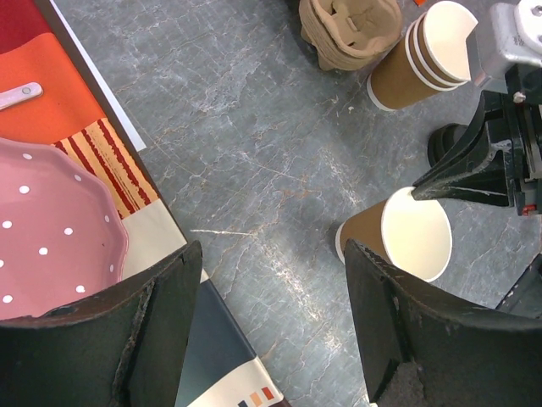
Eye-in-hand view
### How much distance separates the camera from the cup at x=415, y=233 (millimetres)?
314

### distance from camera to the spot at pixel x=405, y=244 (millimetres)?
309

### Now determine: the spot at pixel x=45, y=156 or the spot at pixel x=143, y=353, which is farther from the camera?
spot at pixel x=45, y=156

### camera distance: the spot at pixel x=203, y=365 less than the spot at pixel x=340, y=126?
Yes.

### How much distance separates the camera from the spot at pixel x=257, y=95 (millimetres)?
387

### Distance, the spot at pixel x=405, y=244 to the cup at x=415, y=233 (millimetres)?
16

